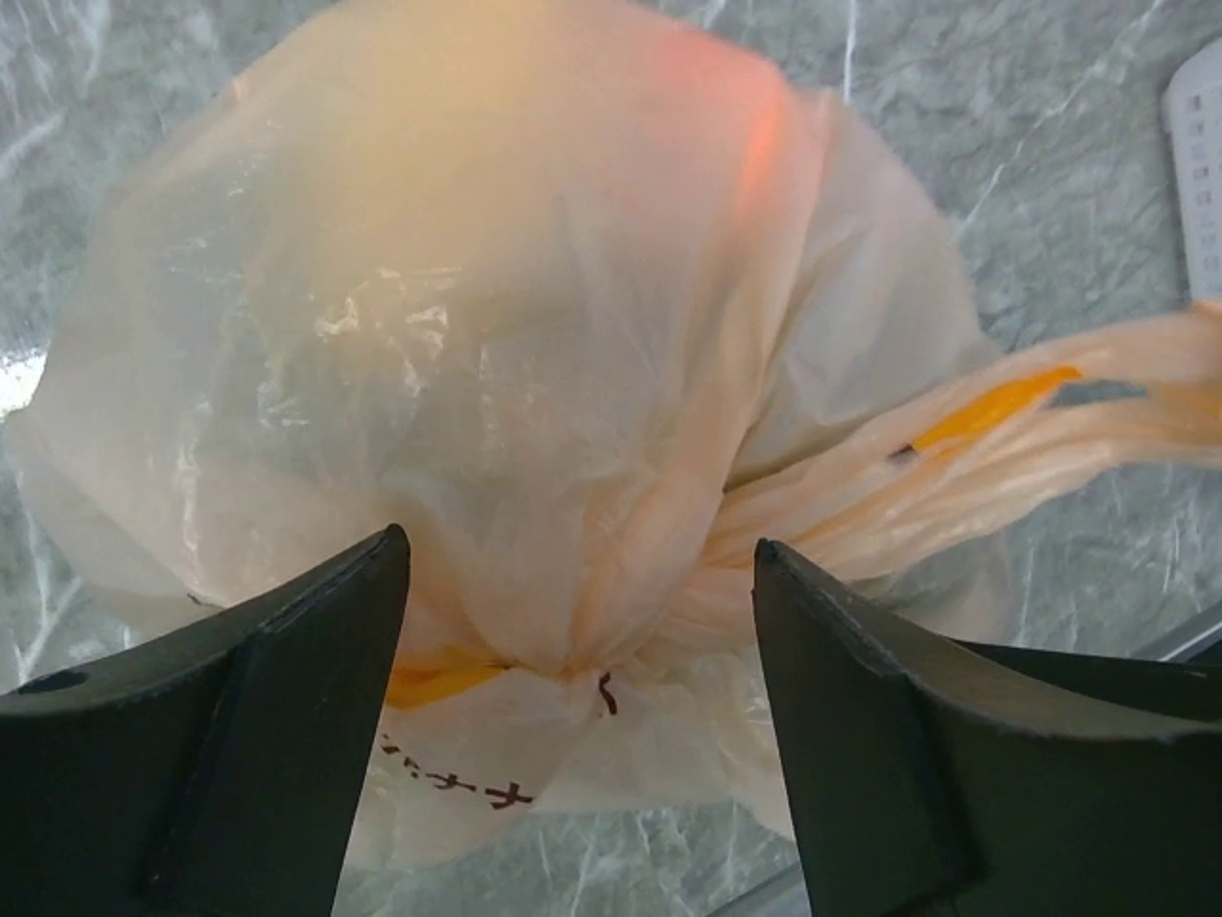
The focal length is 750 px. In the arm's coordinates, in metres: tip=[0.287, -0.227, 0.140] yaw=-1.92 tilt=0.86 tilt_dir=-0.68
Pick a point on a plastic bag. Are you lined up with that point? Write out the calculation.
Plastic bag: at (524, 281)
Spot straight below the gripper: (559, 539)
Gap right in the image ≈ -0.004 m
Gap up in the image ≈ 0.056 m
Image right, in the arm's axes = (cos(yaw), sin(yaw)) = (cos(-1.92), sin(-1.92)) = (-0.342, -0.940)
Image up, in the arm's axes = (-sin(yaw), cos(yaw)) = (0.940, -0.342)
Move = gap right × image right + gap up × image up = -0.004 × (-0.342, -0.940) + 0.056 × (0.940, -0.342) = (0.054, -0.015) m
New position = tip + move = (0.287, -0.227) + (0.054, -0.015) = (0.341, -0.242) m
Length of the move = √(0.054² + (-0.015)²) = 0.056 m
Lined up (within 0.02 m)? 0.056 ≥ 0.02, so no
